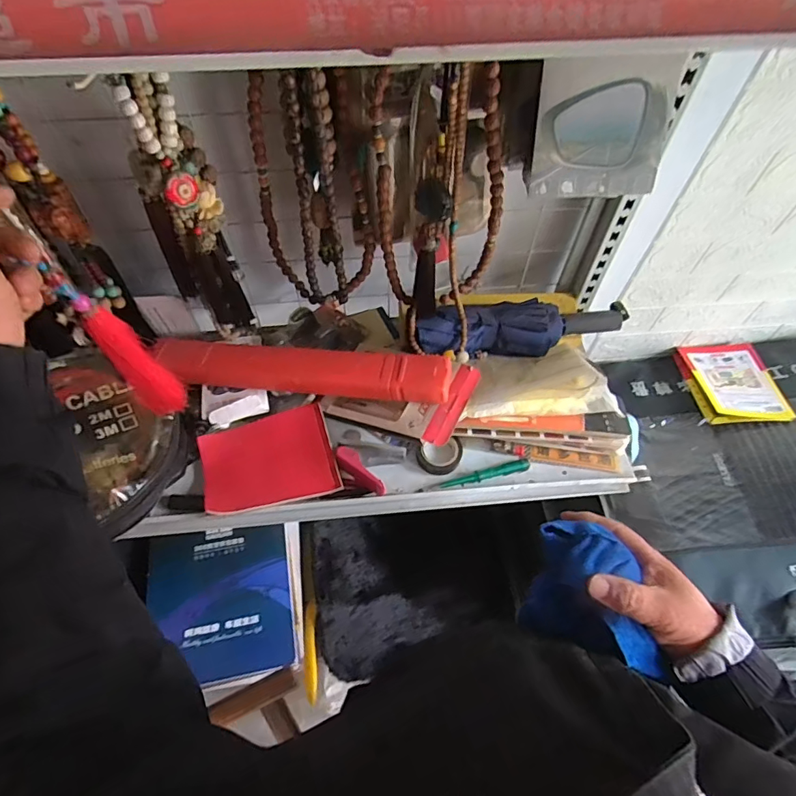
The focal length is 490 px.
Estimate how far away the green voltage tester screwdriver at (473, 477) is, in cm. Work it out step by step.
Edge pixels: (418, 491), (530, 463)
True span parallel to the image plane ≈ 15.6 cm
Apparent span = √((530 - 418)² + (491 - 463)²) = 115 px
Distance from the camera = focal length · true span / apparent span = 490 · 15.6 / 115 = 66.5 cm
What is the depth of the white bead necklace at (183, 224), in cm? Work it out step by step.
Edge pixels: (145, 73), (229, 339)
True span parallel to the image plane ≈ 30.9 cm
Apparent span = √((229 - 145)² + (339 - 73)²) = 279 px
Distance from the camera = focal length · true span / apparent span = 490 · 30.9 / 279 = 54.3 cm
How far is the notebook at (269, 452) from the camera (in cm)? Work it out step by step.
Edge pixels: (203, 480), (331, 446)
True span parallel to the image plane ≈ 17.5 cm
Apparent span = √((331 - 203)² + (480 - 446)²) = 132 px
Distance from the camera = focal length · true span / apparent span = 490 · 17.5 / 132 = 65.0 cm
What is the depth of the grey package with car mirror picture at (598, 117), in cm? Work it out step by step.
Edge pixels: (529, 194), (688, 54)
True span parallel to the image plane ≈ 19.5 cm
Apparent span = √((688 - 529)² + (194 - 54)²) = 212 px
Distance from the camera = focal length · true span / apparent span = 490 · 19.5 / 212 = 45.1 cm
